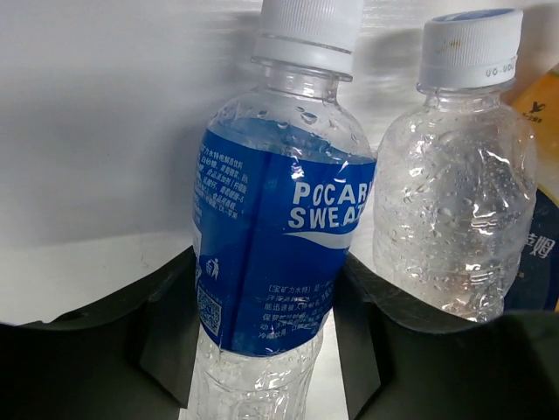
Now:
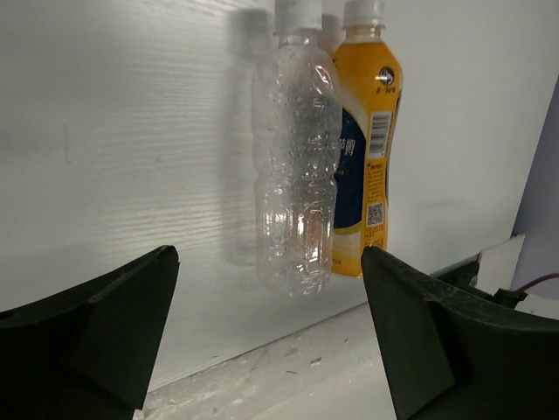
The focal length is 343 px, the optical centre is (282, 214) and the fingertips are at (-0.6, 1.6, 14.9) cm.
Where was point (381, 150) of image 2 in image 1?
out of view
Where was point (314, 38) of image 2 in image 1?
[495, 94]
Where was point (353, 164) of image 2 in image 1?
[543, 269]
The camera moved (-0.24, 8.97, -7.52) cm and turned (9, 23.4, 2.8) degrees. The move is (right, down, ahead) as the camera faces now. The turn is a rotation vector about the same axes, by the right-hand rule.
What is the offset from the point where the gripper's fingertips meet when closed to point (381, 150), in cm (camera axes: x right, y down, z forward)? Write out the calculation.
In image 1: out of view, so can't triangulate
Depth by eye: about 26.5 cm
Right of the camera = (x - centre x) * depth / focal length = (381 - 282) * 26.5 / 343 = 7.6 cm
Down from the camera = (y - centre y) * depth / focal length = (150 - 214) * 26.5 / 343 = -4.9 cm
From the fingertips = (right, down, depth) - fingertips = (7.6, -4.9, 26.5) - (-0.6, 1.6, 14.9) = (8.2, -6.5, 11.6) cm
Between the fingers? no
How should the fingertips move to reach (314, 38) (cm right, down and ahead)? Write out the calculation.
In image 1: (495, 94)
Lens distortion: small
With the camera's turn undone = (495, 94) rotated by (-9, -23.4, -2.8) degrees = (325, 159)
Parallax in y = 159 - 38 = 121 px
Pixels from centre = 159 - 214 = -55 px
Depth = (focal length * move down - pixels from centre * move ahead) / parallax = (343 * 8.97 - (-55) * (-7.52)) / 121 = (3076.71 - 413.6) / 121 = 2663.11 / 121 = 22.0 cm
Right of the camera: about 2.1 cm
Down from the camera: about -11.4 cm
From the fingertips = (right, down, depth) - fingertips = (2.1, -11.4, 22.0) - (-0.6, 1.6, 14.9) = (2.7, -13.0, 7.1) cm
Between the fingers? no
